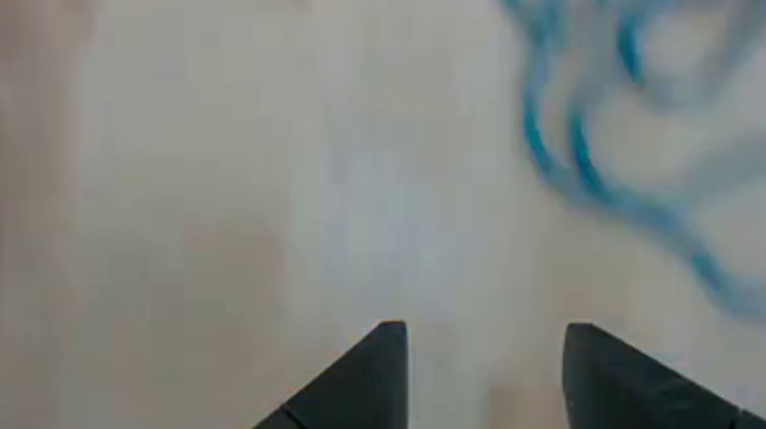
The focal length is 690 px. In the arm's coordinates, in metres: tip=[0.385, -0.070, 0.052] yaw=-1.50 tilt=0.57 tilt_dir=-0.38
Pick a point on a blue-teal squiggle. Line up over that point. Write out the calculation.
Blue-teal squiggle: pixel (587, 161)
Where the gripper would land: (422, 349)
Offset right in the picture ~ 0.039 m
Offset up in the picture ~ 0.044 m
Picture right, in the arm's axes = (cos(yaw), sin(yaw)) = (cos(-1.50), sin(-1.50)) = (0.071, -0.997)
Picture up, in the arm's axes = (-sin(yaw), cos(yaw)) = (0.997, 0.071)
Move = offset right * picture right + offset up * picture up = 0.039 * (0.071, -0.997) + 0.044 * (0.997, 0.071) = (0.047, -0.036) m
New position = tip + move = (0.385, -0.070) + (0.047, -0.036) = (0.432, -0.106) m
Distance to move = sqrt(0.047**2 + (-0.036)**2) = 0.059 m
Lined up already (within 0.02 m)? 0.059 >= 0.02, so no
